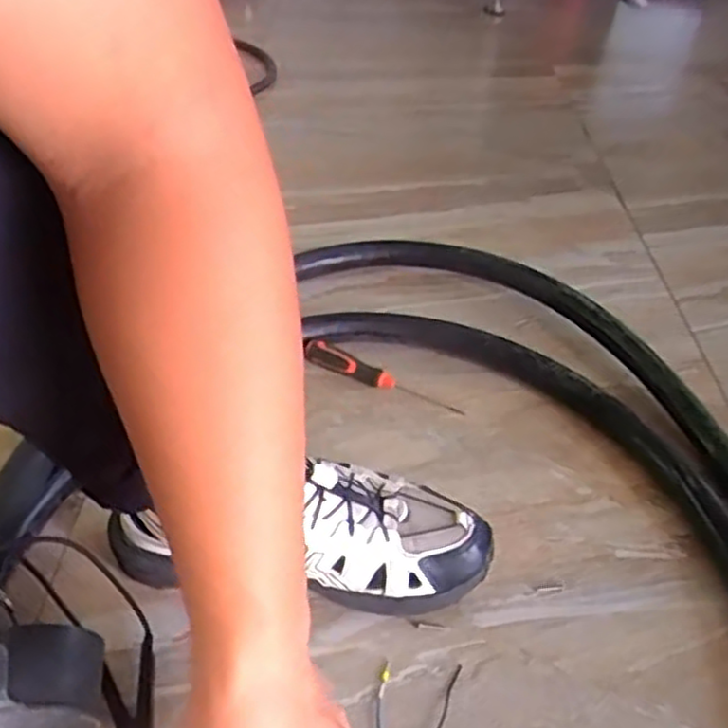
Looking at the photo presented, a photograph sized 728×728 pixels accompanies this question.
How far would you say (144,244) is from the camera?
227 millimetres

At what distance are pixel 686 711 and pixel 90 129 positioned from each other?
519 mm

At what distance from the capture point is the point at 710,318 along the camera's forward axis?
899 mm

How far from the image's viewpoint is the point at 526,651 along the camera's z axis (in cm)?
51.7

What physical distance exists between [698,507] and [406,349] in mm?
320

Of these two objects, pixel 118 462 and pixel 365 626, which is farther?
pixel 365 626

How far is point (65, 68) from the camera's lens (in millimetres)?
192

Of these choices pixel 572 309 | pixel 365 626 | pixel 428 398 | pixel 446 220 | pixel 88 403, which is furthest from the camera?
pixel 446 220

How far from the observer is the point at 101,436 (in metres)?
0.362

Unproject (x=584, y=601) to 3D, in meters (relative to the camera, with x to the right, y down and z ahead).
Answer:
(0.170, 0.183, 0.557)

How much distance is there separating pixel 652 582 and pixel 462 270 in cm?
43.9

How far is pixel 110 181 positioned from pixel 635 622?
498mm

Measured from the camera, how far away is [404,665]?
1.655 feet

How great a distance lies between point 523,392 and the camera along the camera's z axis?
73.8 cm

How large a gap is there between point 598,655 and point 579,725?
5.8cm

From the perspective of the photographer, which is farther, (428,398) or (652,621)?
(428,398)

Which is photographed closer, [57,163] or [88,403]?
[57,163]

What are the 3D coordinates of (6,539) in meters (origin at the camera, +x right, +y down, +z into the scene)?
(-0.239, 0.118, 0.491)

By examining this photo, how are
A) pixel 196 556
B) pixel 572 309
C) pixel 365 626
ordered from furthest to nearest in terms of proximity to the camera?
pixel 572 309 > pixel 365 626 > pixel 196 556

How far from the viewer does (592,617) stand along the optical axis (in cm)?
55.0

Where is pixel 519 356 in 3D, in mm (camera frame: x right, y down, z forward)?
(160, -7, 748)

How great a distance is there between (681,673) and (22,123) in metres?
0.535

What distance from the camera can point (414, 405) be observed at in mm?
709
